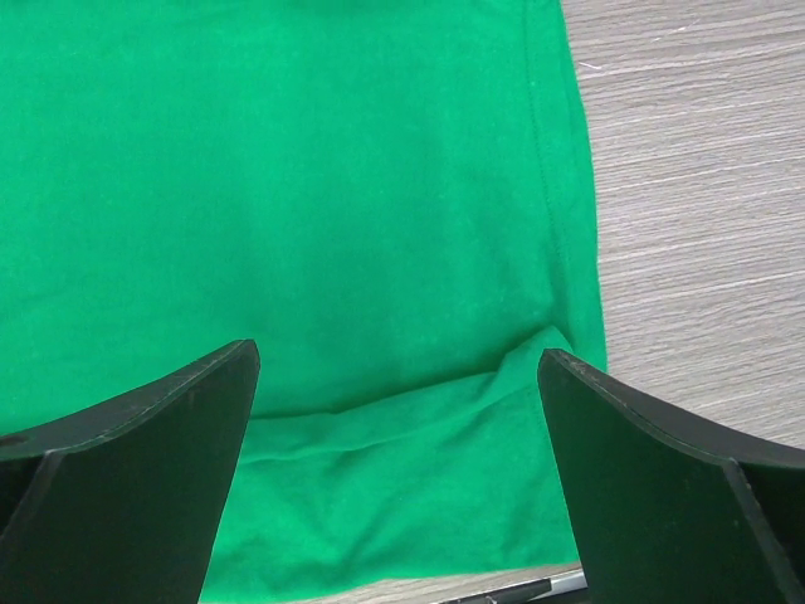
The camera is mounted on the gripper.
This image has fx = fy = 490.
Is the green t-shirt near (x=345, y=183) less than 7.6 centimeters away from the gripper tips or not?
No.
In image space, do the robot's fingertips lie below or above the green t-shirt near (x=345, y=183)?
Below.
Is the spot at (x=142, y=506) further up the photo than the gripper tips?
No.
